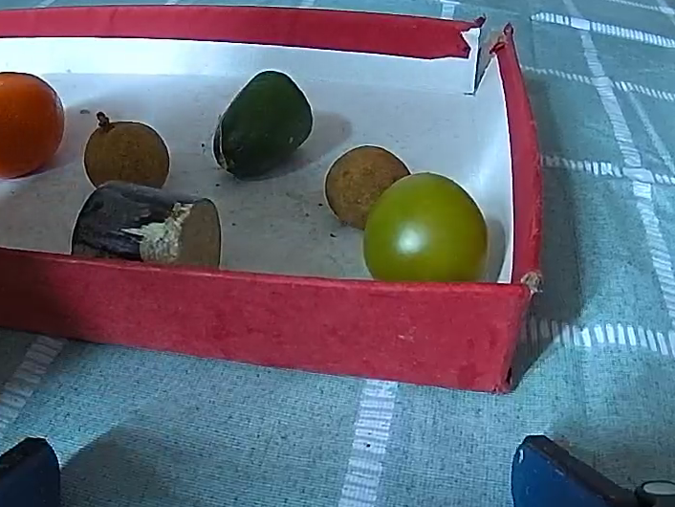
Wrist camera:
### width of the green fruit @ (270, 121)? Roughly is fine.
About 4 centimeters, judging by the image.

### Give an estimate of the distance between the green tomato @ (424, 232) and the green fruit @ (270, 121). Roughly is fine.
My estimate is 9 centimeters.

### Out of the red box and the green fruit @ (270, 121), which one is the farther away?
The farther one is the green fruit.

### How far is the green tomato from where the picture was taken? Roughly is fine.
Maybe 18 centimeters.

